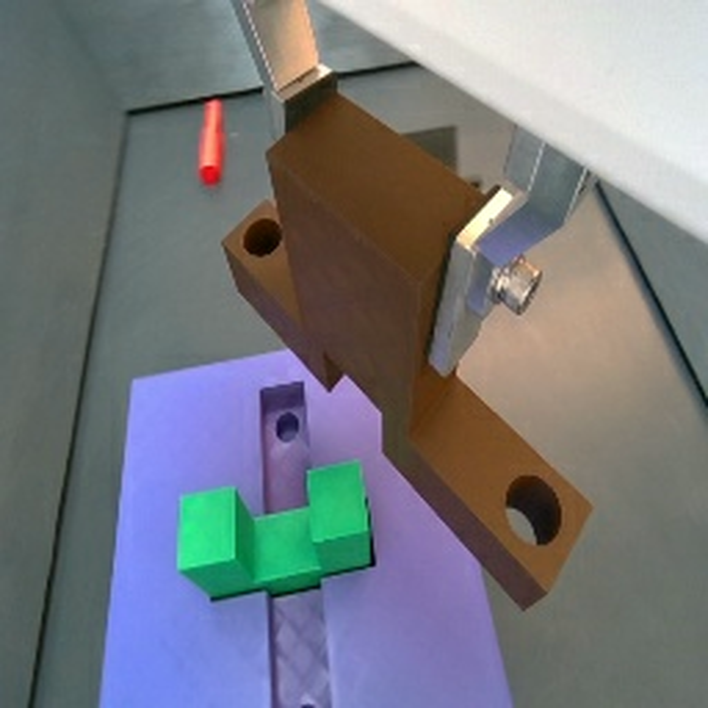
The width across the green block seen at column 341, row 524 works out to 3.0 cm.
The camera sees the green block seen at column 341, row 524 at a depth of 22.7 cm.
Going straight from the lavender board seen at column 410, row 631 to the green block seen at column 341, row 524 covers 7.4 cm.
